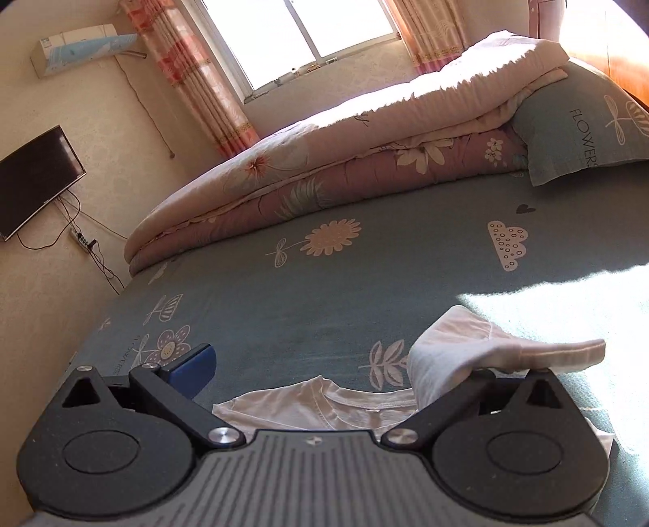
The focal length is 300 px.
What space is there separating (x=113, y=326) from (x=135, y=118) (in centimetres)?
186.5

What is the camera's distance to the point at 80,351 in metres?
0.968

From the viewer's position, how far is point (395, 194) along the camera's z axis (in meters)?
0.716

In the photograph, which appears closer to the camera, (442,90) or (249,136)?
(442,90)

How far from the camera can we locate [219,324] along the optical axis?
64.3cm

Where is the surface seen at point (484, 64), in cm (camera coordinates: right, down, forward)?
(41.1, -51.5, 49.8)

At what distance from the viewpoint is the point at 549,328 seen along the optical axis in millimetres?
296

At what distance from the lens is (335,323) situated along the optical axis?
19.51 inches

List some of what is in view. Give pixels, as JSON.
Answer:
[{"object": "sleeve", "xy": [466, 357]}]

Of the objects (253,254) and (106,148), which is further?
(106,148)

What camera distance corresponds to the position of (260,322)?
583 millimetres

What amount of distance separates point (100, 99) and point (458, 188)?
245.7 cm

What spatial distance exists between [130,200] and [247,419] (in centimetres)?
201.1

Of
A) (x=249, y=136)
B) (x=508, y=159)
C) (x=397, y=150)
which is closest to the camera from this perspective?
(x=508, y=159)

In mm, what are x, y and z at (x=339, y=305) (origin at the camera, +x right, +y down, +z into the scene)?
(46, 44, 525)

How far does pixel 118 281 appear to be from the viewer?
1.667m

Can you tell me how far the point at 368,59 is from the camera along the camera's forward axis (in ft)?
5.488

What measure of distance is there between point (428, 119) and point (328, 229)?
1.187 feet
